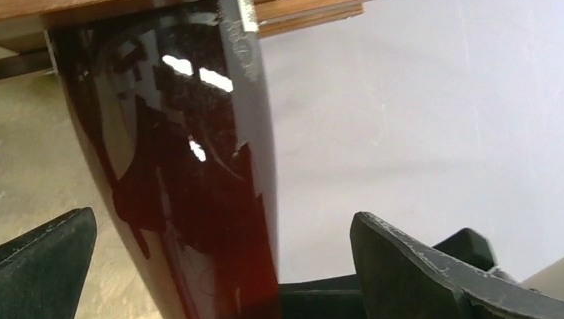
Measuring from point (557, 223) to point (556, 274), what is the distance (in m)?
0.21

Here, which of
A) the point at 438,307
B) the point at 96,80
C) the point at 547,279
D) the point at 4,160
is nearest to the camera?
the point at 438,307

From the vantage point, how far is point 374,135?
0.41 metres

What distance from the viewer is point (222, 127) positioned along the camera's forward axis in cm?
14.2

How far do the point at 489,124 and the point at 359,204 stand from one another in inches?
5.18

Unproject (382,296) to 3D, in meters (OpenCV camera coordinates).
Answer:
(0.026, 0.036, 0.118)

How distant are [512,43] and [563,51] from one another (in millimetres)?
35

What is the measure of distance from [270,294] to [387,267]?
7.2 cm

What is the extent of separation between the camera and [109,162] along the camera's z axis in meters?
0.14

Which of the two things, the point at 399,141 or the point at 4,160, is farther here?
the point at 399,141

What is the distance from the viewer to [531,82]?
35.7 centimetres

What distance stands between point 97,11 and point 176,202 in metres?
0.07

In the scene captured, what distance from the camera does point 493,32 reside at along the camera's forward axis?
1.199 feet

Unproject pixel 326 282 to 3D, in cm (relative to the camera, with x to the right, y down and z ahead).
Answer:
(1.9, 5.5, 19.6)

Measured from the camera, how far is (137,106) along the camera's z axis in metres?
0.13

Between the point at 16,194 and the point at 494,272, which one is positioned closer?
the point at 494,272

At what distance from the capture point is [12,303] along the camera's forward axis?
9.1cm

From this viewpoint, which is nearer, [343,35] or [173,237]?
[173,237]

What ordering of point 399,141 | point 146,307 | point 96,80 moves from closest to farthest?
1. point 96,80
2. point 146,307
3. point 399,141

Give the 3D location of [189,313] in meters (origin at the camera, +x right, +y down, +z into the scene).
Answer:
(-0.034, 0.056, 0.157)

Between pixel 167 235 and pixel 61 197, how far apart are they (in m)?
0.17

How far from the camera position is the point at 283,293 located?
0.19 metres

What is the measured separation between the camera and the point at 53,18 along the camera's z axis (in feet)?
0.32
